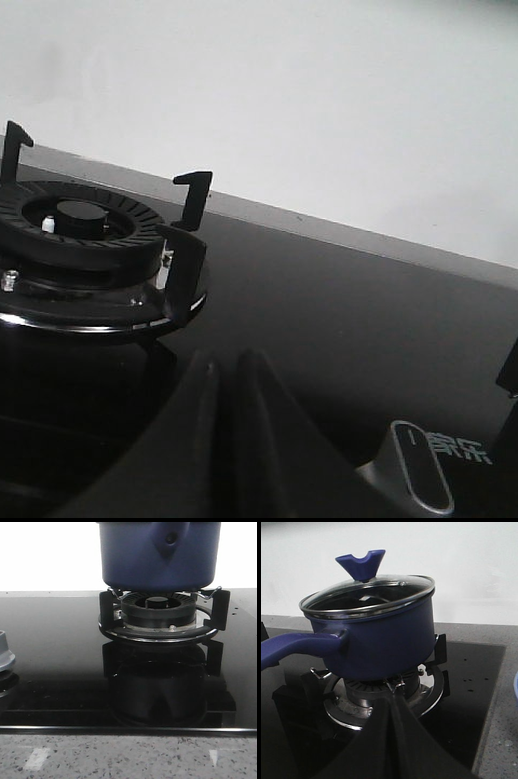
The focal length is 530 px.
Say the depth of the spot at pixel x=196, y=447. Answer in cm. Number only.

7.7

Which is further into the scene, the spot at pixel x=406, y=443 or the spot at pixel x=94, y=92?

spot at pixel x=94, y=92

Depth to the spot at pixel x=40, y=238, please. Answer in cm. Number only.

28.4

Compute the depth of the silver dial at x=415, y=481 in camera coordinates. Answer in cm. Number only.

18.6

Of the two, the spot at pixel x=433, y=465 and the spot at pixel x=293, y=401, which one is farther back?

spot at pixel x=433, y=465

